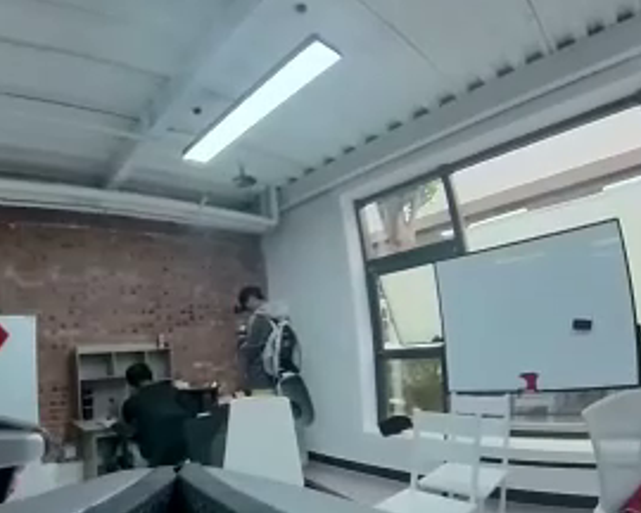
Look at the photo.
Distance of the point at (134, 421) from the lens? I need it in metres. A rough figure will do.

approximately 1.98 m

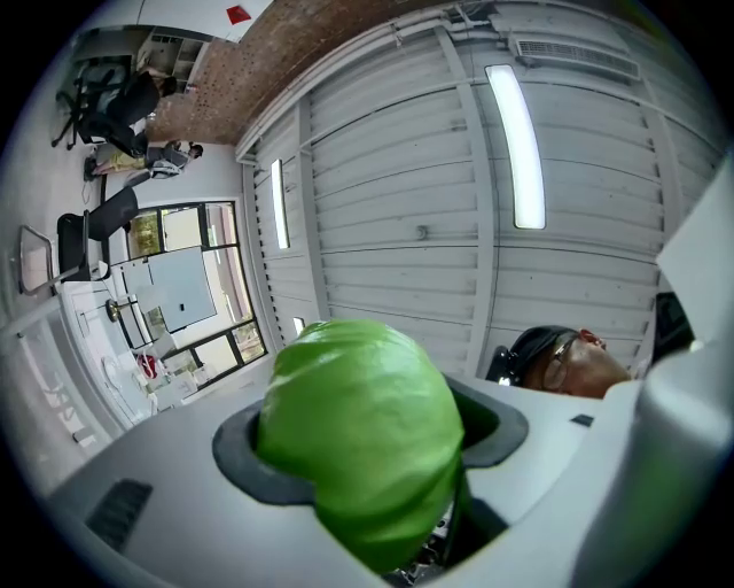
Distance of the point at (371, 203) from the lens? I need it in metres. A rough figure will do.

approximately 1.68 m

